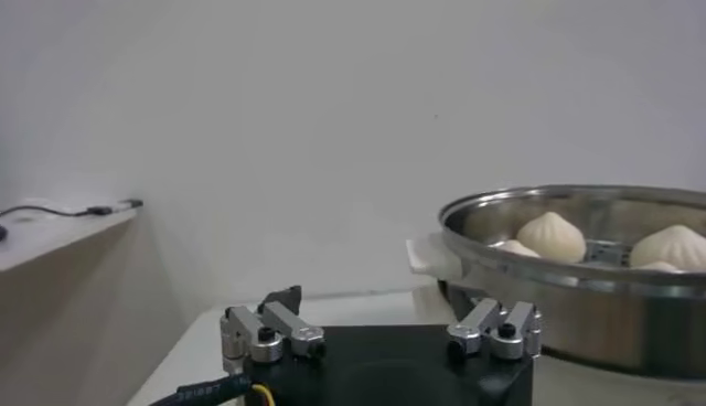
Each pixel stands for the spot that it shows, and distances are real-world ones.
Euclidean distance pixel 261,226 to pixel 50,93	43.2 cm
Euclidean distance pixel 452,139 to pixel 258,93	34.7 cm
Euclidean distance pixel 568,191 to pixel 616,81	29.3 cm
camera-to-pixel 616,81 distance	60.6 cm
range to pixel 50,93	62.6 cm
estimated depth of pixel 261,226	67.5 cm
farther from camera (pixel 41,353 vs pixel 452,139)	pixel 41,353
